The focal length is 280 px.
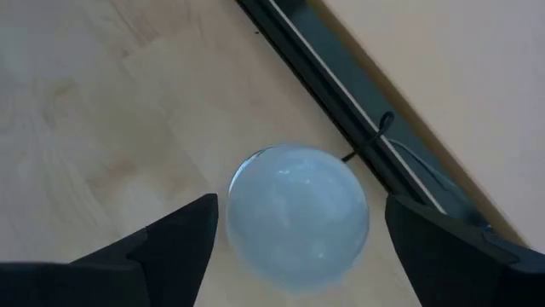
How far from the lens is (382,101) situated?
0.862ft

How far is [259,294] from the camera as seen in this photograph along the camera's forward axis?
0.748ft

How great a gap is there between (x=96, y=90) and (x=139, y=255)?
0.238m

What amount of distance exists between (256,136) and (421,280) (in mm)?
183

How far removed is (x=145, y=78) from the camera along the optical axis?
0.249 metres

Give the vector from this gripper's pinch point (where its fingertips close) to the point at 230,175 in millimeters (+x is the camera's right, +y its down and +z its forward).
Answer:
(-49, 0, 132)

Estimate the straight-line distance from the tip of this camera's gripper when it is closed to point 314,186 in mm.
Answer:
8

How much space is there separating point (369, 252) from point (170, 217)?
20.5cm

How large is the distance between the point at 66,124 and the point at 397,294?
32.1cm

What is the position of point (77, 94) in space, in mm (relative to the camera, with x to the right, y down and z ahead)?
(-175, -53, 243)

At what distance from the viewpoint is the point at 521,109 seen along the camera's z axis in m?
0.263

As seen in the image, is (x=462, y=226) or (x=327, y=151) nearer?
(x=462, y=226)

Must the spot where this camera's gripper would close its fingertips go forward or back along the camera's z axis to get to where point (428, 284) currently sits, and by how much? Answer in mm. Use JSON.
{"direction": "back", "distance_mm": 30}

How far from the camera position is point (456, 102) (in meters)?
0.259

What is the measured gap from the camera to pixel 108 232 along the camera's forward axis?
22.7 cm

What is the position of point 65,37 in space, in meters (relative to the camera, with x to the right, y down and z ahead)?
(-0.190, -0.106, 0.249)

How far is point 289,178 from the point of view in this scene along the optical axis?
0.110m

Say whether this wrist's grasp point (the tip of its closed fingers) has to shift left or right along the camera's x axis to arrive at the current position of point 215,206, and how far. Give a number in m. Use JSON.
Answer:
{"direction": "left", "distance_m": 0.032}

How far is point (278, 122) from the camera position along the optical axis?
25.1 centimetres

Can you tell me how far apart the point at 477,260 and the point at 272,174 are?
0.228 feet

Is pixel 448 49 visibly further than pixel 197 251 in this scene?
Yes

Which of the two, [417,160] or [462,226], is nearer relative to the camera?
[462,226]

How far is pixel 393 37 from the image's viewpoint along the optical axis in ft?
0.873

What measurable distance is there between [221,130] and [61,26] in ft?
0.580

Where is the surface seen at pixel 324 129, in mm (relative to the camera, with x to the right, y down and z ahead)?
(45, -22, 253)

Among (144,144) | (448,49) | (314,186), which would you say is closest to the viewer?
(314,186)

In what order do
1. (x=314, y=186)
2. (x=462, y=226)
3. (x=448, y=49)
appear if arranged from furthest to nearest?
1. (x=448, y=49)
2. (x=314, y=186)
3. (x=462, y=226)
